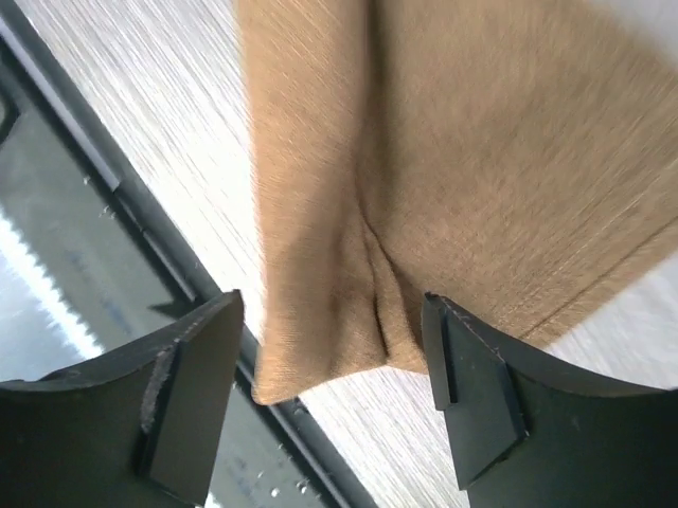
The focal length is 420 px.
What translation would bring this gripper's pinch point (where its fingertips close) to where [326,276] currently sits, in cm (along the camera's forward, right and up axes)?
(4.6, -0.4, 0.7)

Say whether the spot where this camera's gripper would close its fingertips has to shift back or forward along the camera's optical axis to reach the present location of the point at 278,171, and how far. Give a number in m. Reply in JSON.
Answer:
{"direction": "forward", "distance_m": 0.021}

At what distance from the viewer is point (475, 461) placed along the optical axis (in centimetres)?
9.3

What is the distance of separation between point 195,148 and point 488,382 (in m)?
0.20

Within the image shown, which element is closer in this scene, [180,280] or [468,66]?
[468,66]

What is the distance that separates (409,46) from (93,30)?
0.18m

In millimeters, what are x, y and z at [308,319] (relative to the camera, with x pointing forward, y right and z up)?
(191, -15, -30)

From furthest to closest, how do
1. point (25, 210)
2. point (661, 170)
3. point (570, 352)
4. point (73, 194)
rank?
1. point (25, 210)
2. point (73, 194)
3. point (570, 352)
4. point (661, 170)

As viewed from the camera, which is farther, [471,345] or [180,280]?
[180,280]

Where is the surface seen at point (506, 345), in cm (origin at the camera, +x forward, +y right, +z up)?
(9.3, 3.7, -2.1)

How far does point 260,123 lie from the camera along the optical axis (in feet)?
0.55

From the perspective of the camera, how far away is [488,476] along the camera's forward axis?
8.5 cm

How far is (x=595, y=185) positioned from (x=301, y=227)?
12.1 centimetres

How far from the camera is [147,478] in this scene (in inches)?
2.97

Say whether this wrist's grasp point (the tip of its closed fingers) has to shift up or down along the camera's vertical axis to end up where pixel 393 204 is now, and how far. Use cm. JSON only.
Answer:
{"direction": "up", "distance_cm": 4.1}

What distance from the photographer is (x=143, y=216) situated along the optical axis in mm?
261

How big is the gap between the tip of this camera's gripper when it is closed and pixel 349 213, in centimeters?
6.0

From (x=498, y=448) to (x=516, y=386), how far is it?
0.02 m

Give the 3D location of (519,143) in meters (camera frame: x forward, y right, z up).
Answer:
(0.170, 0.074, 0.045)

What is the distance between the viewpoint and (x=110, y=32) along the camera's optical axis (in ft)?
0.73

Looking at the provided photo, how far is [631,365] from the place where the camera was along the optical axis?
18.3 cm

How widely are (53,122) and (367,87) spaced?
210mm

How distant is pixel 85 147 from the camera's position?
0.849 ft

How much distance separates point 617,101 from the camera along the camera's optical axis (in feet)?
0.50

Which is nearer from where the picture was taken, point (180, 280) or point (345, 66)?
point (345, 66)

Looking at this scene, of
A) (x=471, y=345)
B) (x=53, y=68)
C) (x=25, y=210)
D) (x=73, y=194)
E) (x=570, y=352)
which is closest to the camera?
(x=471, y=345)

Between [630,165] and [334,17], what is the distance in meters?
0.13
